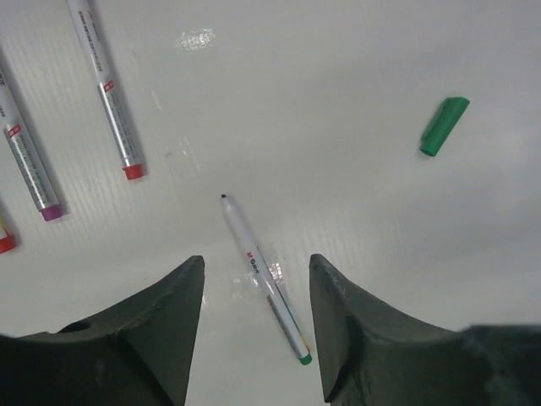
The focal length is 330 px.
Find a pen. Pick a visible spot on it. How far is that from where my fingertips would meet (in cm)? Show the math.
Where the fingertips would meet: pixel (256, 261), depth ≈ 14.8 cm
Pen: pixel (241, 230), depth ≈ 20.6 cm
Forward = object depth - fingertip depth = 20.6 - 14.8 = 5.8 cm
Right of the fingertips ≈ -1.3 cm
Down from the fingertips ≈ -0.9 cm
Total distance = sqrt(forward^2 + right^2 + down^2) = sqrt(5.8^2 + (-1.3)^2 + (-0.9)^2) = 6.0 cm
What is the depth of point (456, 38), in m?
0.213
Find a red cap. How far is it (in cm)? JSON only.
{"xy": [133, 172], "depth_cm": 18.7}
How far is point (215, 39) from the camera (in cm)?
19.0
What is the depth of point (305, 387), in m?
0.236
